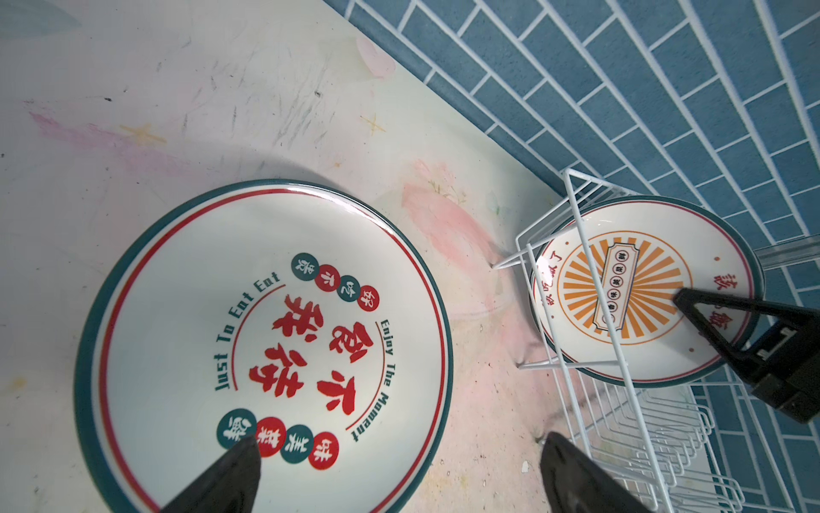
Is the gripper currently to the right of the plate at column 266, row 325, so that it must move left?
Yes
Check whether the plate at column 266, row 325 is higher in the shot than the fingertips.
Yes.
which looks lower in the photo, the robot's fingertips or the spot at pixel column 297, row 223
The robot's fingertips.
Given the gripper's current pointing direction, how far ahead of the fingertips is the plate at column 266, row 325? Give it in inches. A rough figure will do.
Approximately 3 in.
